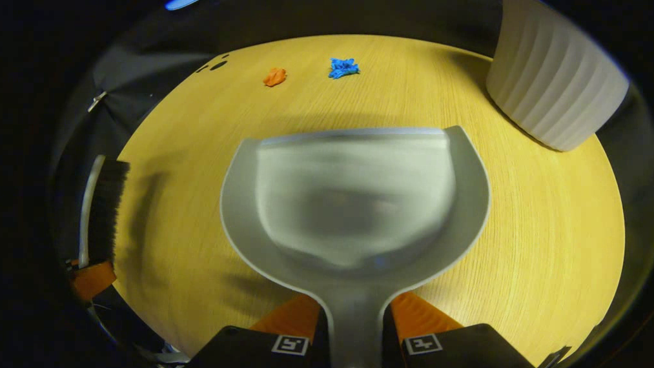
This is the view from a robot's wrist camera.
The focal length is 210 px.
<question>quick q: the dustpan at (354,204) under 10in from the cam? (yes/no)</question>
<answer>Yes.</answer>
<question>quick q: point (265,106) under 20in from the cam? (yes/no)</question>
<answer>Yes.</answer>
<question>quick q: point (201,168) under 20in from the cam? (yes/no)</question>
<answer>Yes.</answer>
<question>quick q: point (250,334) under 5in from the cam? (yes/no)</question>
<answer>Yes.</answer>
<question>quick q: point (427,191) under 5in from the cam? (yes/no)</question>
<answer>No.</answer>
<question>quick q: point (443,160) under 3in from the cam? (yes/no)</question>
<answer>No.</answer>
